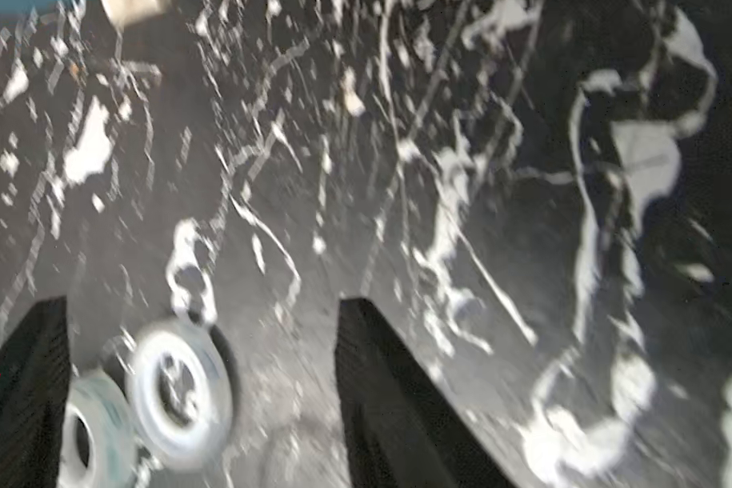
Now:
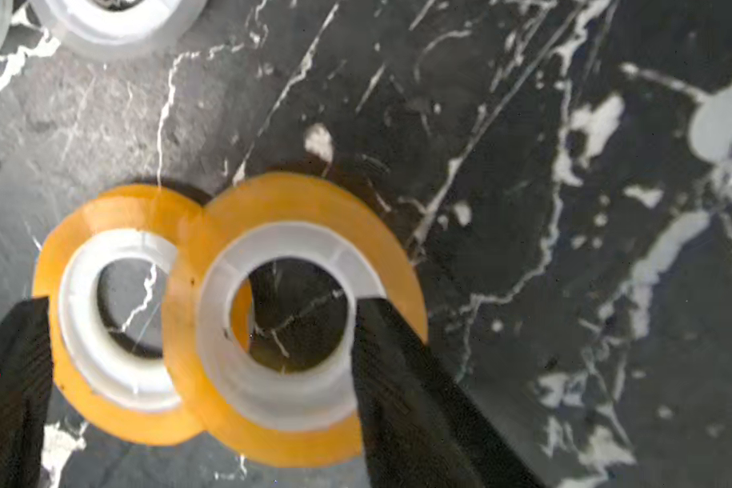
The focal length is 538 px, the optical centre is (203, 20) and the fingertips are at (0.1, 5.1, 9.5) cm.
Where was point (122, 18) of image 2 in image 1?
[188, 433]
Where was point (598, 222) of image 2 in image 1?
out of view
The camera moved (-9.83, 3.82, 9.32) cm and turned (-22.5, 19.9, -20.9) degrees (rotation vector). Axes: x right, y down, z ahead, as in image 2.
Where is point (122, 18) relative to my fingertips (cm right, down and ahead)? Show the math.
In image 1: (188, 433)
Lens distortion: small
With the camera's turn undone = (188, 433) rotated by (22.5, -19.9, 20.9) degrees = (-89, 131)
Disparity in x = -89 - 122 = -211 px
Pixels from centre = -89 - 203 = -292 px
Depth = (focal length * move right - pixels from centre * move ahead) / disparity = (538 * (-9.83) - (-292) * 9.32) / (-211) = (-5288.54 - (-2721.44)) / (-211) = -2567.1 / (-211) = 12.2 cm
Right of the camera = (x - centre x) * depth / focal length = (122 - 203) * 12.2 / 538 = -1.8 cm
Down from the camera = (y - centre y) * depth / focal length = (18 - 20) * 12.2 / 538 = 0.0 cm
Offset = (right, down, depth) - fingertips = (-1.8, 0.0, 12.2) - (0.1, 5.1, 9.5) = (-1.9, -5.1, 2.7) cm
Is that point where the fingertips would close? no
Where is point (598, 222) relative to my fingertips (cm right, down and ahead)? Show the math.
In image 1: out of view, so can't triangulate
Depth by eye ≈ 10.6 cm
Right of the camera ≈ 7.8 cm
Down from the camera ≈ 3.7 cm
Offset = (right, down, depth) - fingertips = (7.8, 3.7, 10.6) - (0.1, 5.1, 9.5) = (7.7, -1.4, 1.1) cm
Is that point where the fingertips would close? no
